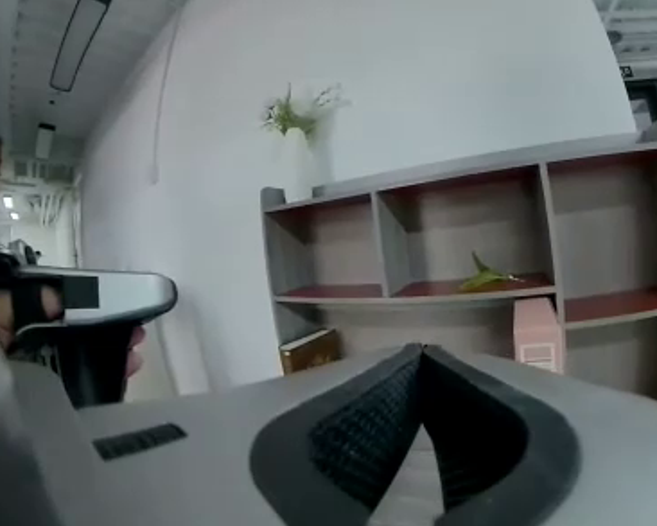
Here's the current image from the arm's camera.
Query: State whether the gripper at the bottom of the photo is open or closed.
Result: Partly open
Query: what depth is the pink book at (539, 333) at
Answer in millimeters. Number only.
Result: 257
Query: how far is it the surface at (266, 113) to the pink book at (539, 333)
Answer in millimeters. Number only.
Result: 770
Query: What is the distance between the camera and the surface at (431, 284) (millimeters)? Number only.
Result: 543
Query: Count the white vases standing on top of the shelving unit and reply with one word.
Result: One
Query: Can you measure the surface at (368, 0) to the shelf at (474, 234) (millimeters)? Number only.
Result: 750
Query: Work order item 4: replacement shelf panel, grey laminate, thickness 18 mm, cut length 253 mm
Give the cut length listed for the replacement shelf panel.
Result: 253 mm
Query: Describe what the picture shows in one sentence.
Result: A gripper with dark, textured fingers faces a grey shelving unit with reddish shelf surfaces, which holds a few items including a white vase of greenery, while a hand holds a grey and black device on the left.
